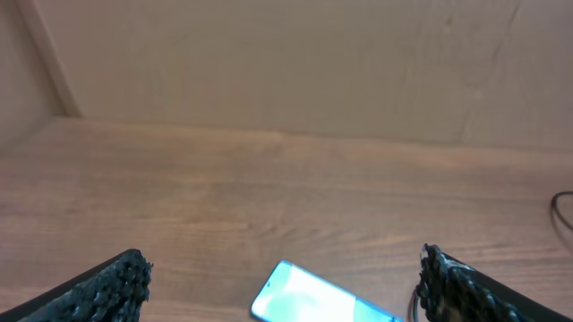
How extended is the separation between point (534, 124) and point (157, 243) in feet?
2.362

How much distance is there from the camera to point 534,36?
48.2 cm

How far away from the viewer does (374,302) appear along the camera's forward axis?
0.339 metres

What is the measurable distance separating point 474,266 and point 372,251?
0.132m

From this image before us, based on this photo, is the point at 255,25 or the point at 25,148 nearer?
the point at 255,25

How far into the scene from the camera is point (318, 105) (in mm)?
582

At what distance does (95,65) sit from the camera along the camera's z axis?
563 mm

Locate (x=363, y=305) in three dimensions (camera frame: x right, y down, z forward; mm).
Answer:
(85, 162, 326)

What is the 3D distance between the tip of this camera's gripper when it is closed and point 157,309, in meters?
0.303

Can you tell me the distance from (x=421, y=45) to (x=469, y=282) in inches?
20.59

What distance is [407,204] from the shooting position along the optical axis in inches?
18.33

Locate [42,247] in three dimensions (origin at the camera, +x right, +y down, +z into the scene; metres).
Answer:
(-0.327, 0.115, 0.384)

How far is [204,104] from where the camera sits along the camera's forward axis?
1.958 ft

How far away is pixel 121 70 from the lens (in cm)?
56.6

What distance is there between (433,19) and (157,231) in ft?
1.792

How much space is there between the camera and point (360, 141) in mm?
604

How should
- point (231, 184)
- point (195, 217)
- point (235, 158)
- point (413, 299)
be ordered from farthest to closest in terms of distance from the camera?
point (235, 158)
point (231, 184)
point (195, 217)
point (413, 299)

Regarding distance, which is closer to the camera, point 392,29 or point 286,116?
point 392,29

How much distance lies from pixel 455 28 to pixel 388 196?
30.4 centimetres

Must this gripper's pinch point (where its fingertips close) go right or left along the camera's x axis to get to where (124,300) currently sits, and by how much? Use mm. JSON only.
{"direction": "left", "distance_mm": 46}

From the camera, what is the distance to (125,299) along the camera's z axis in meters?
0.084

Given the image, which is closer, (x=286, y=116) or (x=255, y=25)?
(x=255, y=25)

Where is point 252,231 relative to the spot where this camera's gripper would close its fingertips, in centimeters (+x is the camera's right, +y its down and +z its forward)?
(-4.8, 6.5, 31.9)

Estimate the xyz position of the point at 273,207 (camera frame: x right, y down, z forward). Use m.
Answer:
(-0.021, 0.072, 0.451)

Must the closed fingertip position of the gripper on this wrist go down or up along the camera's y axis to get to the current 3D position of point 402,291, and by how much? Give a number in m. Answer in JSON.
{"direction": "down", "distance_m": 0.124}

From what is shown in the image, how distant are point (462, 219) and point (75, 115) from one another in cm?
78.5

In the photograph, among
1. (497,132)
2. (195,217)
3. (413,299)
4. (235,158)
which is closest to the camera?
(413,299)
